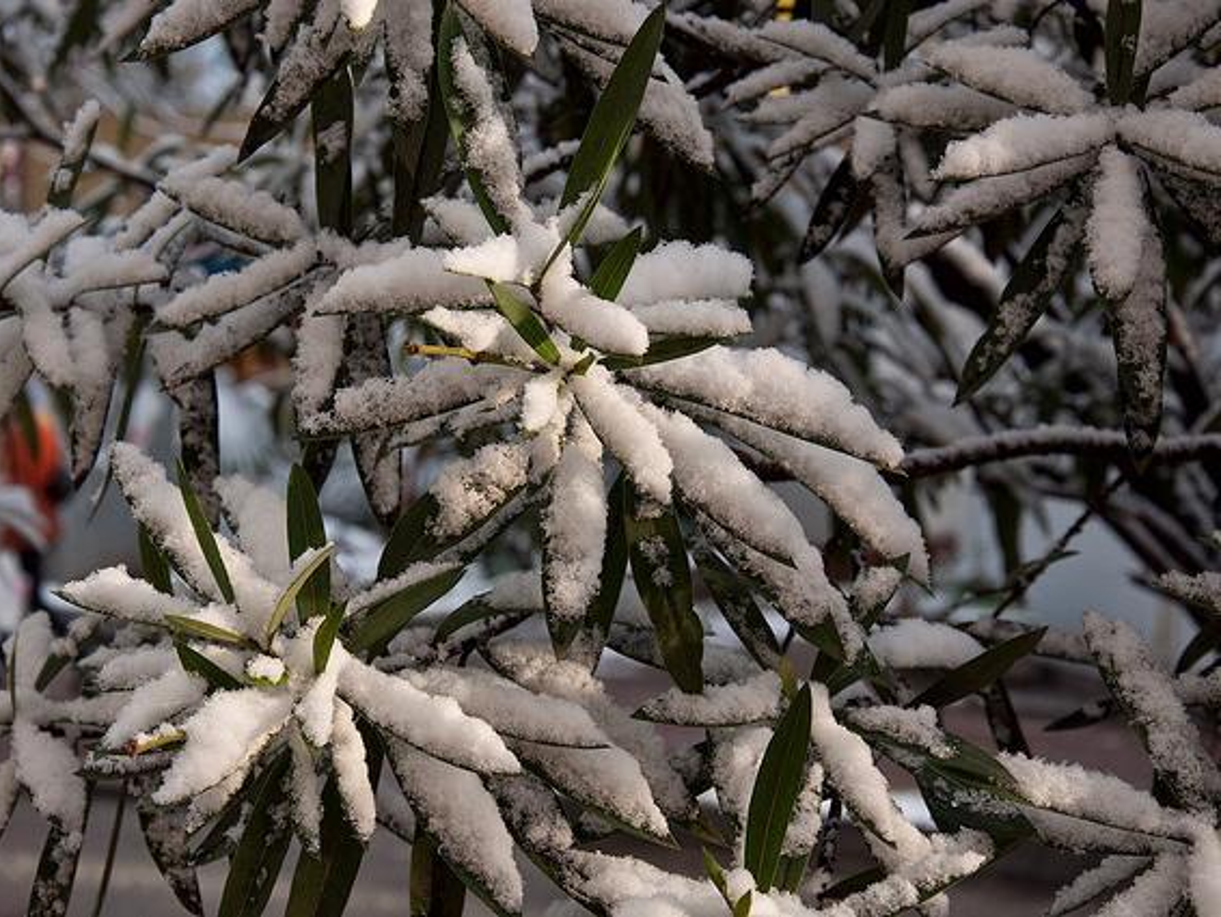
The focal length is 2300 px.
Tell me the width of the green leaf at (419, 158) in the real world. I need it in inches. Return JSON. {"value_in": 0.9}
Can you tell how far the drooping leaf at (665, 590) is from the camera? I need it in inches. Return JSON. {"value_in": 35.8}
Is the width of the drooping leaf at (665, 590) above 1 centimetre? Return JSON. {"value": true}
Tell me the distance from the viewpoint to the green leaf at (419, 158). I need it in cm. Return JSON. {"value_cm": 99.4}
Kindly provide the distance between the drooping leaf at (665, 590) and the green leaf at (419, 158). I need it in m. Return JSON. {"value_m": 0.225}
